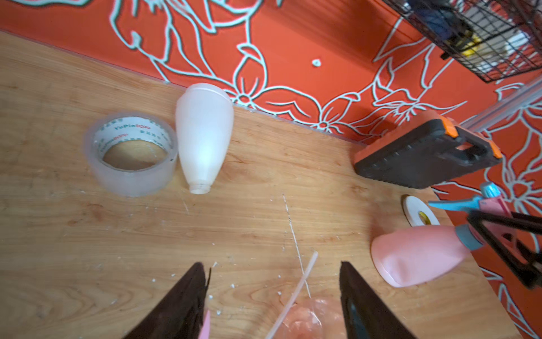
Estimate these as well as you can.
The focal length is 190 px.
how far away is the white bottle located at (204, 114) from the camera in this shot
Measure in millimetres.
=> 260
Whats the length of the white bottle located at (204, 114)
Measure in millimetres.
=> 147
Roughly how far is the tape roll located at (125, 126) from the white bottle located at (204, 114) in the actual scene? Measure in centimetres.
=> 10.3
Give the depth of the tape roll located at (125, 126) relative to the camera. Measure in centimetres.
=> 25.1
